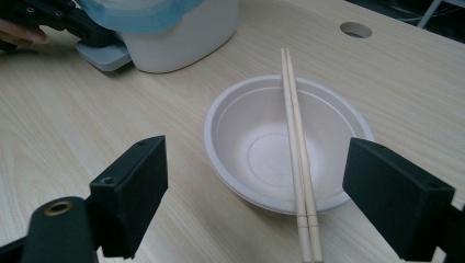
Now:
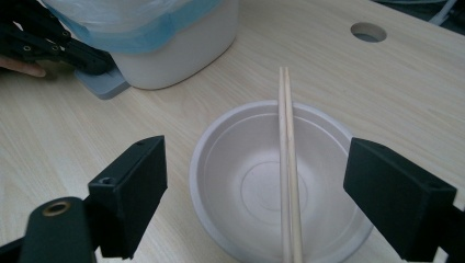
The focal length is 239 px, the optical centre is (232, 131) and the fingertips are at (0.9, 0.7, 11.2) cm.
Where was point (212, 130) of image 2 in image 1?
[220, 101]
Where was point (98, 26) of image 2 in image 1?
[115, 3]
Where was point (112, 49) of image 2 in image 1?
[123, 29]
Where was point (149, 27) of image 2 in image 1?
[163, 6]
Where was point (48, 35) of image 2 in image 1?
[54, 3]
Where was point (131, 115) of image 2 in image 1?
[138, 95]
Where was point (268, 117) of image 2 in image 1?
[272, 91]
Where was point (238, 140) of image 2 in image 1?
[245, 111]
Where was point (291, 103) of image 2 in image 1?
[294, 78]
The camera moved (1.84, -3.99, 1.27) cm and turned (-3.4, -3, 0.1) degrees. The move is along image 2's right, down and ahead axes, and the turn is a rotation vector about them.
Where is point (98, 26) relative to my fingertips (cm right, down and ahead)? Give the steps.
Match in image 1: (115, 3)
Lens distortion: small
Corrected for the turn = (115, 3) rotated by (3.4, 3, -0.1) degrees = (126, -12)
Shift in y = -12 − 26 = -38 px
Pixels from centre = -12 − 131 = -143 px
Depth = (focal length × move down − pixels from centre × move ahead) / shift = (239 × (-3.99) − (-143) × 1.27) / (-38) = (-953.61 − (-181.61)) / (-38) = -772 / (-38) = 20.3 cm
Right of the camera = (x − centre x) × depth / focal length = (98 − 232) × 20.3 / 239 = -11.4 cm
Down from the camera = (y − centre y) × depth / focal length = (26 − 131) × 20.3 / 239 = -8.9 cm
Offset = (right, down, depth) − fingertips = (-11.4, -8.9, 20.3) − (0.9, 0.7, 11.2) = (-12.3, -9.6, 9.1) cm
If I closed now, would that point be between the fingertips? no
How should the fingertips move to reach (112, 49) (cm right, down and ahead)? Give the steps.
Match in image 1: (123, 29)
Lens distortion: small
Corrected for the turn = (123, 29) rotated by (3.4, 3, -0.1) degrees = (135, 14)
Shift in y = 14 − 49 = -35 px
Pixels from centre = 14 − 131 = -117 px
Depth = (focal length × move down − pixels from centre × move ahead) / shift = (239 × (-3.99) − (-117) × 1.27) / (-35) = (-953.61 − (-148.59)) / (-35) = -805.02 / (-35) = 23.0 cm
Right of the camera = (x − centre x) × depth / focal length = (112 − 232) × 23.0 / 239 = -11.5 cm
Down from the camera = (y − centre y) × depth / focal length = (49 − 131) × 23.0 / 239 = -7.9 cm
Offset = (right, down, depth) − fingertips = (-11.5, -7.9, 23.0) − (0.9, 0.7, 11.2) = (-12.4, -8.6, 11.8) cm
If I closed now, would that point be between the fingertips? no
